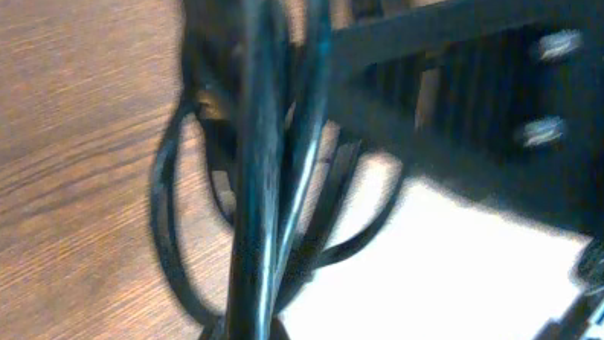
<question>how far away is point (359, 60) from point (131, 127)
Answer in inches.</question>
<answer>9 in</answer>
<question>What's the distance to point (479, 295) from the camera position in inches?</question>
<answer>18 in</answer>
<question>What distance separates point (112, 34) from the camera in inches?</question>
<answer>13 in</answer>
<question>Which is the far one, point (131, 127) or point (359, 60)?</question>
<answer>Point (131, 127)</answer>
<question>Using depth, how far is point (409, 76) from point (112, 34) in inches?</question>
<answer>10 in</answer>
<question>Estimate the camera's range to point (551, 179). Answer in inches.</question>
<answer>5 in</answer>
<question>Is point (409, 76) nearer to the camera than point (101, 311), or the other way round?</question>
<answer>Point (409, 76)</answer>
